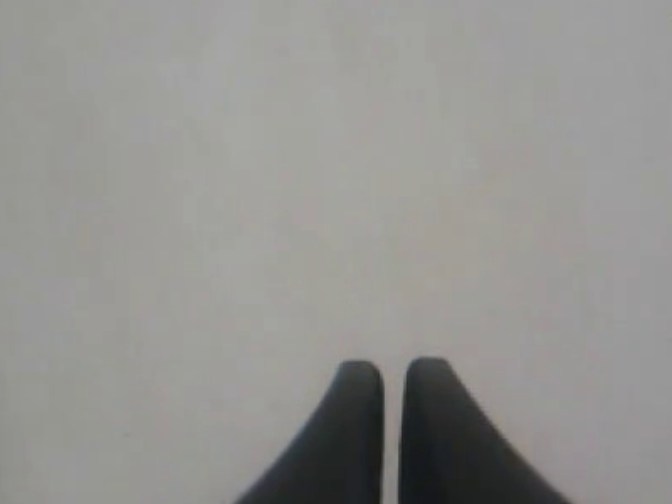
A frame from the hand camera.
Pixel (357, 483) appears at a camera distance of 3in.
Pixel (173, 320) is at a depth of 11in.
The camera depth at pixel (503, 293) is 10in.
From the lens, pixel (54, 133) is about 11in away.
The distance of pixel (173, 320) from pixel (229, 157) is about 2in.
The camera sees pixel (432, 202) at a depth of 10in.
Pixel (229, 157) lies at roughly 10in from the camera.
The camera sees pixel (242, 96) at a depth of 10in.
